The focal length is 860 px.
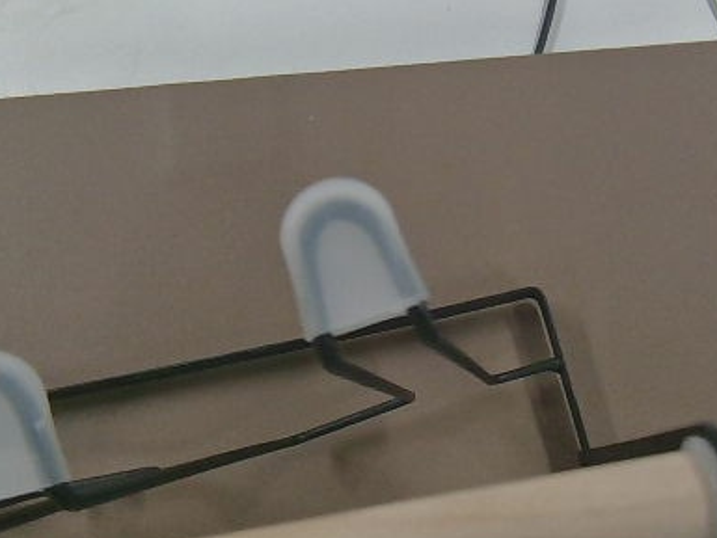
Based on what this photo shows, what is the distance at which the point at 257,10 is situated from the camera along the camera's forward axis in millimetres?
454

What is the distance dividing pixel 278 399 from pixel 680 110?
17.5 cm

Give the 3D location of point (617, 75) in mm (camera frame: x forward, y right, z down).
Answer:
(312, 93, -70)

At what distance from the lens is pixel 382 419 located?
29.3 centimetres

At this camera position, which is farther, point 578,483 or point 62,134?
point 62,134

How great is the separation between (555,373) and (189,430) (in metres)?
0.13

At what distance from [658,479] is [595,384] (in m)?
0.18

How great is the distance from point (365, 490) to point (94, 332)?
0.372 feet

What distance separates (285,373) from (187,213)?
0.230 ft

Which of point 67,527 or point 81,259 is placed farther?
point 81,259

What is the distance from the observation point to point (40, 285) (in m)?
0.32

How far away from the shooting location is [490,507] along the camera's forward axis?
0.11 meters

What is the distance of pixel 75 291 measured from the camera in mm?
320

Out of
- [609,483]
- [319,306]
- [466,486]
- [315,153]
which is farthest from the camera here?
[315,153]

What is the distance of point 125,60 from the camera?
0.46 metres

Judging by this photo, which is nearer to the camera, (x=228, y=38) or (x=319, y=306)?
(x=319, y=306)

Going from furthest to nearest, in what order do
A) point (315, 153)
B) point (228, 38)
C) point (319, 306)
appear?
1. point (228, 38)
2. point (315, 153)
3. point (319, 306)

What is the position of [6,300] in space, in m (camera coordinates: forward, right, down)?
(0.323, -0.128, 0.012)

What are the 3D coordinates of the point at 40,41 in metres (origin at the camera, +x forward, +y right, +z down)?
(0.466, -0.164, -0.117)

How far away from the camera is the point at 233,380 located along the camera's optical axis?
0.30 m

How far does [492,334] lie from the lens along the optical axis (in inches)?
11.65

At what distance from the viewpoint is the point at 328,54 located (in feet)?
1.46
